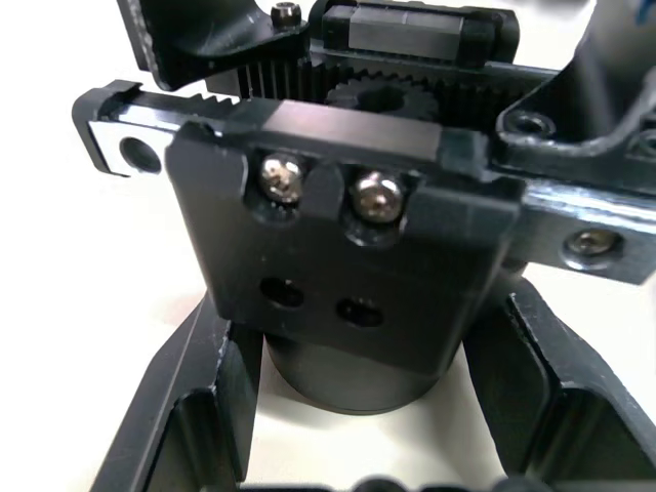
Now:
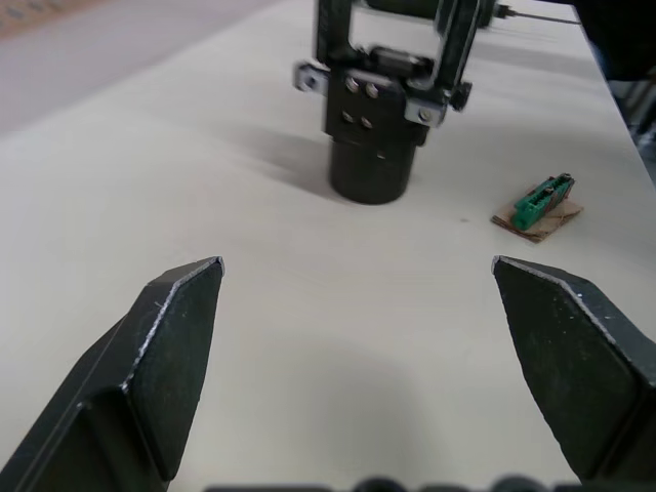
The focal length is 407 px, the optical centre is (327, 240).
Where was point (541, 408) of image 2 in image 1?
on the gripper
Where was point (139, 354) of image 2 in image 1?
on the gripper
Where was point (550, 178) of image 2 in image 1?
out of view
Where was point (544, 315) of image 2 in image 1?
on the gripper
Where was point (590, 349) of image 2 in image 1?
on the gripper
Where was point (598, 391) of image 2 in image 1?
on the gripper
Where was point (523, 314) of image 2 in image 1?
on the gripper
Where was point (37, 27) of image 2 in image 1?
out of view
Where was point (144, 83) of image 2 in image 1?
out of view
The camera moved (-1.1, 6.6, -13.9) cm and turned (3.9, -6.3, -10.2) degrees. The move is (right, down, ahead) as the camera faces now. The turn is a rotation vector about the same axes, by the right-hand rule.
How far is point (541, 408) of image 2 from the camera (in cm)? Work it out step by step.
In image 1: it moves with the camera, so can't triangulate
Depth ≈ 8.1 cm
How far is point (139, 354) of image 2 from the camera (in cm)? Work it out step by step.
In image 1: it moves with the camera, so can't triangulate
Depth ≈ 6.2 cm
